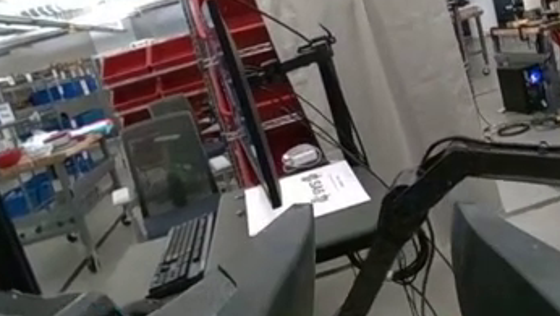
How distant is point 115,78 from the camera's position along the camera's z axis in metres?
5.321

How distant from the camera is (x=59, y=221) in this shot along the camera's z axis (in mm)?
4434

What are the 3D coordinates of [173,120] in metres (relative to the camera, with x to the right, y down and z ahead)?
(-0.698, -0.251, 3.579)

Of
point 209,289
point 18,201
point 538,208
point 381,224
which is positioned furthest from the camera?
point 18,201

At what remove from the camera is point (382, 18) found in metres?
2.428

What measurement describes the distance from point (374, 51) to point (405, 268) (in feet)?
3.702

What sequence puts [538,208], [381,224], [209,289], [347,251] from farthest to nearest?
[538,208] > [347,251] > [381,224] > [209,289]

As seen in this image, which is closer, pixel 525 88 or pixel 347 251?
pixel 347 251

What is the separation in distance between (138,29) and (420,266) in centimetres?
445.0

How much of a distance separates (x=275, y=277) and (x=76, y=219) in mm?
4610

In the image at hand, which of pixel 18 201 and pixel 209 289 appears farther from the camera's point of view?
pixel 18 201

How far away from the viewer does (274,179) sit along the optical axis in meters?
1.067

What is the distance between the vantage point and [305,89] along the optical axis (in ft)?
6.772

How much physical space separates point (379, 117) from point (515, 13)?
381.0cm

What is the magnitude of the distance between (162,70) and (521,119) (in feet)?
11.899

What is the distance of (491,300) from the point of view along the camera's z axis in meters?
0.079

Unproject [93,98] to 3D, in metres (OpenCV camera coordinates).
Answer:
(-1.856, -0.603, 5.415)

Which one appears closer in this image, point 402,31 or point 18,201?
point 402,31

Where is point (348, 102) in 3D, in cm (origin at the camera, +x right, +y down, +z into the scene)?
(32.7, -25.8, 243.2)

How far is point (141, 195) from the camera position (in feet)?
11.666

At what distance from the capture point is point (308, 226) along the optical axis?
3.69 inches

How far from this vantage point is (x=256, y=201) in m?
1.451

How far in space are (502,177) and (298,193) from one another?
33.15 inches
